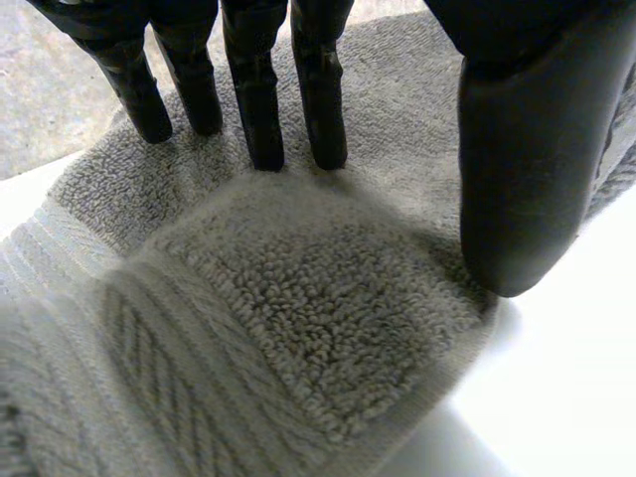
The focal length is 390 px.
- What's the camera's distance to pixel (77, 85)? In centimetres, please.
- about 55.6 cm
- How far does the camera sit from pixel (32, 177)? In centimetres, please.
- about 52.7 cm
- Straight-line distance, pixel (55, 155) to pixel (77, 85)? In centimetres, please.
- about 10.6 cm
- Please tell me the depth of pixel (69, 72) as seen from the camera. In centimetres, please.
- about 54.6 cm
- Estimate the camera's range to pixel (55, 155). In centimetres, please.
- about 57.0 cm
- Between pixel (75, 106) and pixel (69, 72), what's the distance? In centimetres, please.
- about 4.7 cm
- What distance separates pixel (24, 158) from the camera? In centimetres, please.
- about 55.1 cm
